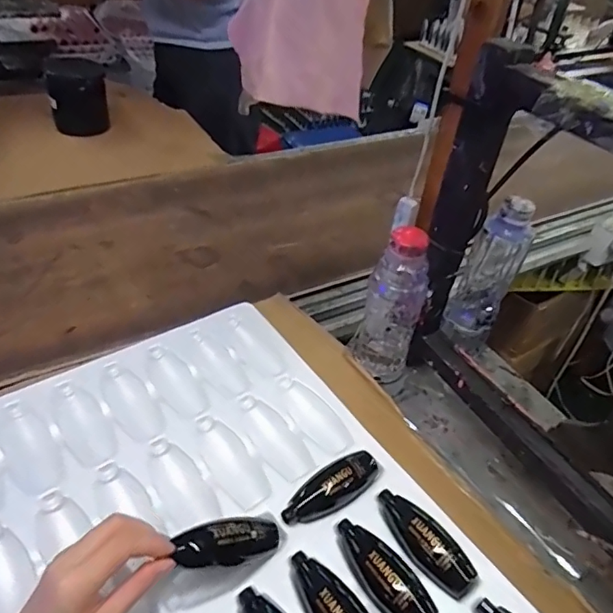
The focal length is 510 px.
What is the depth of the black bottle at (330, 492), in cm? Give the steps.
Opposite edges: (283, 521), (375, 460)
Real span ≈ 10.2 cm
Apparent span = √((375 - 283)² + (521 - 460)²) = 110 px
Depth = focal length × real span / apparent span = 510 × 10.2 / 110 = 47.3 cm
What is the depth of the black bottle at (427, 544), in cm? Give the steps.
Opposite edges: (378, 494), (471, 587)
Real span ≈ 11.3 cm
Apparent span = √((471 - 378)² + (587 - 494)²) = 132 px
Depth = focal length × real span / apparent span = 510 × 11.3 / 132 = 43.7 cm
